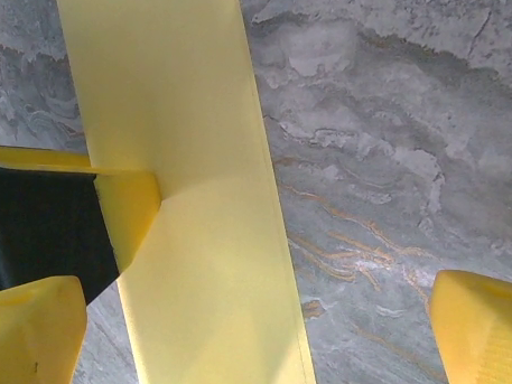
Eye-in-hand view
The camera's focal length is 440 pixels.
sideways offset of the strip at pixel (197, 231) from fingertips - Left: 2.4 cm.
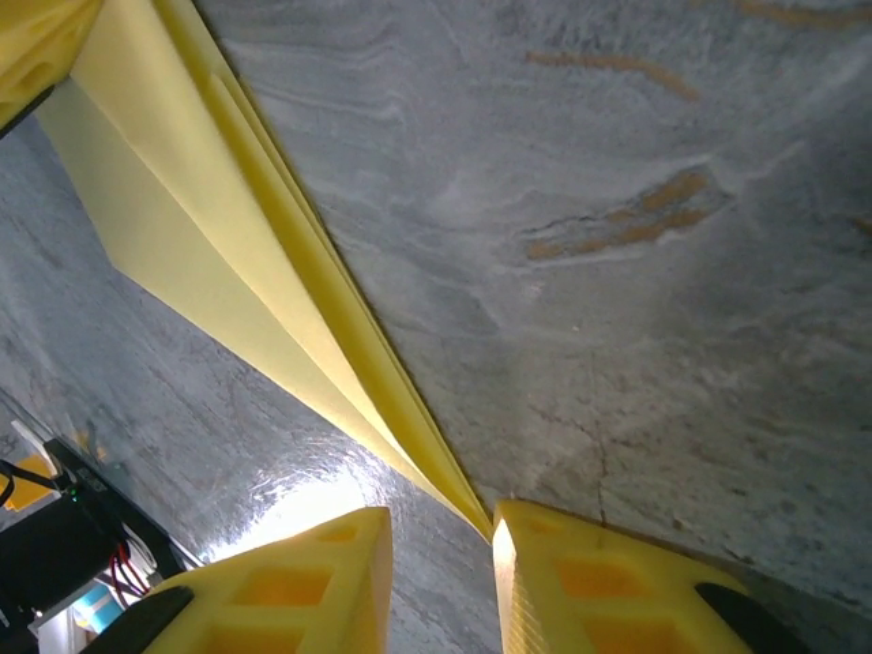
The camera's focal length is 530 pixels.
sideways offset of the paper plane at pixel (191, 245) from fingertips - Left: 6.0 cm.
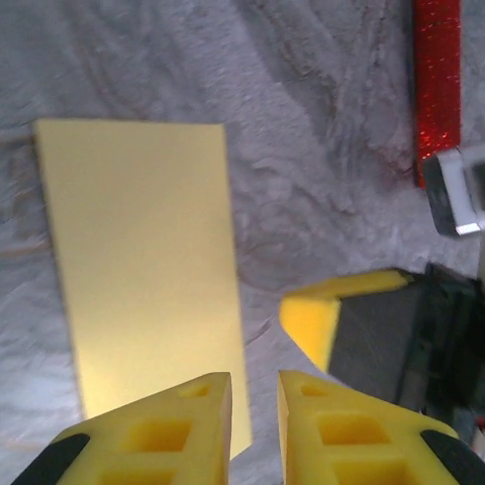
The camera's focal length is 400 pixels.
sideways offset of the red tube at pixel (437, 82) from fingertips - Right: 16.8 cm.
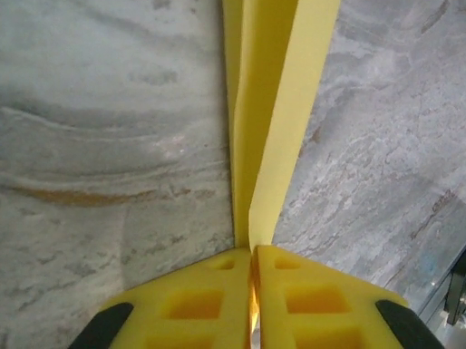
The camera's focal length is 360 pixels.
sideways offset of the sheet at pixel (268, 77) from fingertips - Right: 0.3 cm.
